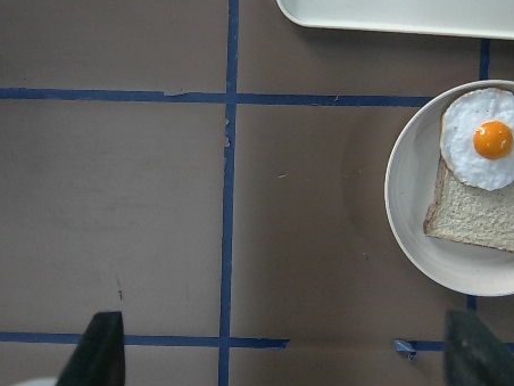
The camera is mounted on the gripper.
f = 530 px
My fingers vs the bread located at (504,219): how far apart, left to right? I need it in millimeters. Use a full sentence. In the left-right direction, the bread located at (504,219) is displaced from the claw by 237 mm right.
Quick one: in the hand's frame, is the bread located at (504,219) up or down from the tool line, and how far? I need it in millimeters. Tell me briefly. You'd move 56 mm down.
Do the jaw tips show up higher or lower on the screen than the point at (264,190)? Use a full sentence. The jaw tips are lower in the image.
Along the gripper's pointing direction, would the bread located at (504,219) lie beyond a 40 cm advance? nope
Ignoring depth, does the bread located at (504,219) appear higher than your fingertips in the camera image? Yep.
